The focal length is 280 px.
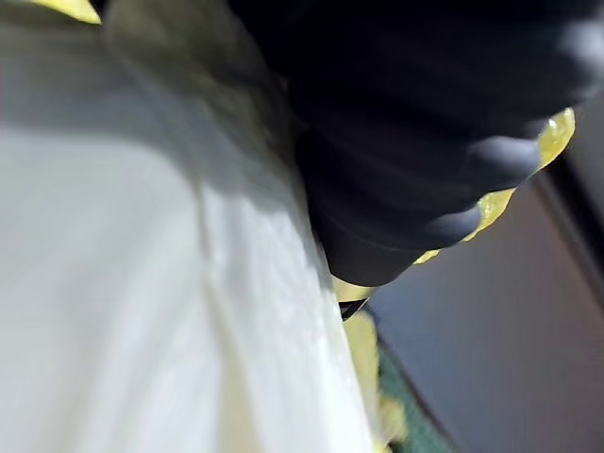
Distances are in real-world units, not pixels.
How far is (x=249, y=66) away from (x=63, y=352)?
0.079 metres

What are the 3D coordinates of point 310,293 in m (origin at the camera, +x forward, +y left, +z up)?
(0.069, 0.000, -0.014)

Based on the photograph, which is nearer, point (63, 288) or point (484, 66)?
point (484, 66)

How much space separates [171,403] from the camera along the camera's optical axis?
69 millimetres

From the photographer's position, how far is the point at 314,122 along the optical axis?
0.201 feet

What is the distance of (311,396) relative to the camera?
6.0 centimetres

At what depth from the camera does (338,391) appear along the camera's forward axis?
0.212ft

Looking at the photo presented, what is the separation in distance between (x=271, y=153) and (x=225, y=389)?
2.31 inches

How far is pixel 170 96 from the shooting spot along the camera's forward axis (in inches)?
2.53

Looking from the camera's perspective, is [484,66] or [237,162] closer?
[484,66]

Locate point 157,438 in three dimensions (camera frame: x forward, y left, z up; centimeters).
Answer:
(6.5, 3.5, -4.6)

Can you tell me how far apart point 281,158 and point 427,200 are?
3.8cm

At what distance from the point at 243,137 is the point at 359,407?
0.238ft

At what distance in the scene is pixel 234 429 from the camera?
7.3 cm

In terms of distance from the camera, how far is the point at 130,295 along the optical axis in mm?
73

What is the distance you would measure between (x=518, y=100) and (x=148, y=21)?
75 mm

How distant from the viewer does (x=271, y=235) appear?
0.223 ft

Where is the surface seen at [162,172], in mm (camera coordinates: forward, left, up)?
(60, 31, 13)

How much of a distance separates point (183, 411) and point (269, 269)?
1.65 inches

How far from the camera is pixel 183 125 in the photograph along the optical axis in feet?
0.211
